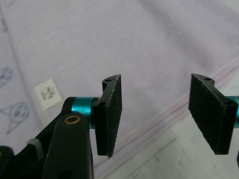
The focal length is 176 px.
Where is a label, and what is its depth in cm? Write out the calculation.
Position in the image: (48, 93)
Endpoints: (37, 100), (56, 89)
Apparent span = √((56 - 37)² + (100 - 89)²) = 22 px
Real span ≈ 2.1 cm
Depth = focal length · real span / apparent span = 176 · 2.1 / 22 = 16.8 cm
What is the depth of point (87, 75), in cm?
18.2
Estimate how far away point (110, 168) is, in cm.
14.0
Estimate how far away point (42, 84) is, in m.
0.179
